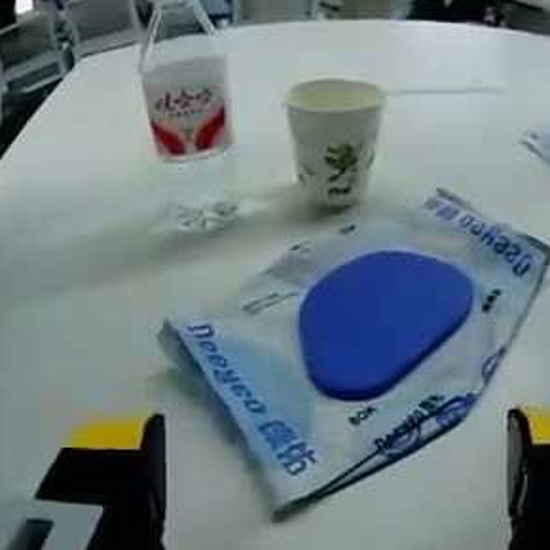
Q: With the gripper opened to 0.07 m, will the paper cup near x=332, y=112 fit between the fingers?
A: Yes.
Q: What's the as-the-crow-flies distance from the blue lid near x=384, y=310 to the paper cup near x=332, y=112? Give it in m.
A: 0.124
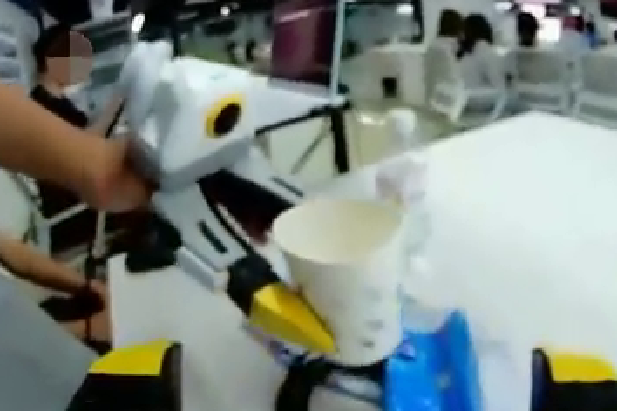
Q: With the gripper opened to 0.03 m, will the cup near x=339, y=242 fit between the fingers?
A: No.
